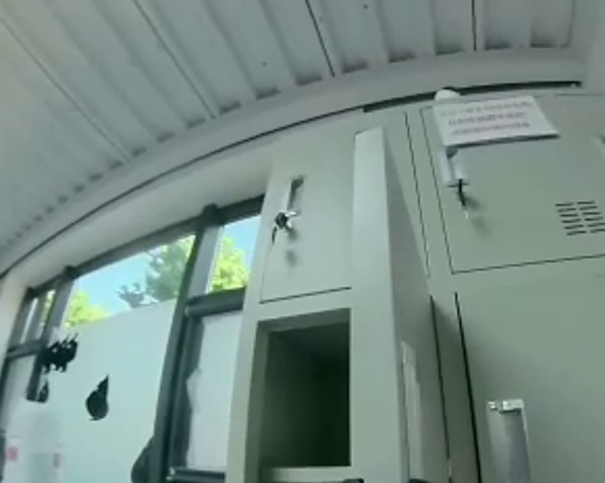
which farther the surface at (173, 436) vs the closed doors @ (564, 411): The surface at (173, 436).
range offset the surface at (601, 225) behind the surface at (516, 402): 7.6 cm.
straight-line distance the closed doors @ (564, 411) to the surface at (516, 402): 5.6 cm.
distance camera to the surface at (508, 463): 21.8 cm.
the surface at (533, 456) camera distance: 21.0 cm.
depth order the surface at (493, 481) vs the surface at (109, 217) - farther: The surface at (109, 217).
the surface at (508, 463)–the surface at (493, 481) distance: 2.6 cm.
